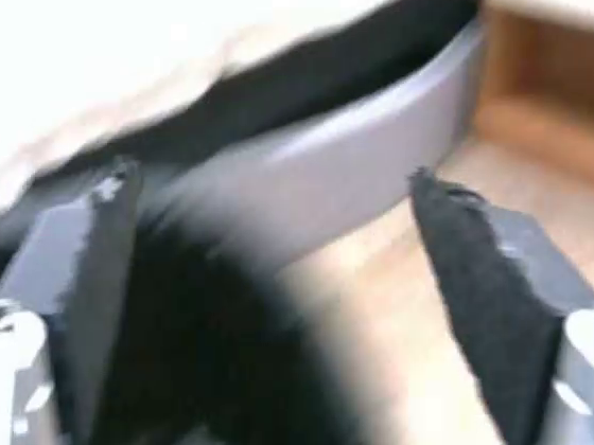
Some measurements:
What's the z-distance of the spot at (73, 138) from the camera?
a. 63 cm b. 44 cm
a.
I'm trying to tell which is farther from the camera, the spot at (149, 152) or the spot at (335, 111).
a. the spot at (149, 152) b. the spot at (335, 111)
b.
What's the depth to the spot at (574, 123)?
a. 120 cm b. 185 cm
a.
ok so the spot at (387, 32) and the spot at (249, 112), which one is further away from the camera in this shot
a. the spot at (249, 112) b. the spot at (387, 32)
b.
